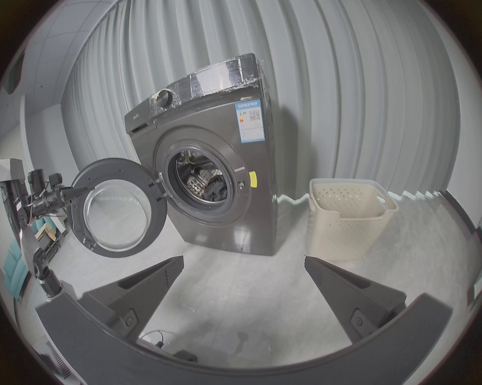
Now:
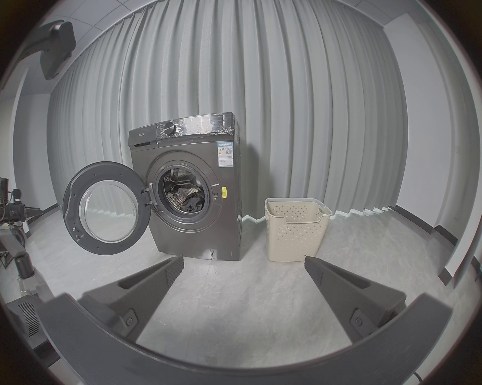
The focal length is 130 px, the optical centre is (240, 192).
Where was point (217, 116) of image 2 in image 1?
[229, 62]
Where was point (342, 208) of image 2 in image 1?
[395, 189]
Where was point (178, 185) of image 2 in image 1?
[199, 167]
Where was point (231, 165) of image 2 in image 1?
[261, 137]
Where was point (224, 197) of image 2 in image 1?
[253, 186]
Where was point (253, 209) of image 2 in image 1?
[292, 188]
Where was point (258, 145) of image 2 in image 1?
[295, 106]
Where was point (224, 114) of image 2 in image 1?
[240, 57]
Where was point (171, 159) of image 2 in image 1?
[176, 140]
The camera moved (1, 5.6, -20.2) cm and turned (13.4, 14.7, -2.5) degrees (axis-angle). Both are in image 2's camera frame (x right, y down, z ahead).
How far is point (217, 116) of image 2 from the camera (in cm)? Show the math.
Match in image 1: (229, 62)
Lens distortion: too large to triangulate
Depth ~ 50.9 cm
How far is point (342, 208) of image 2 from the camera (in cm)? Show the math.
Match in image 1: (395, 189)
Lens distortion: too large to triangulate
Depth ~ 122.2 cm
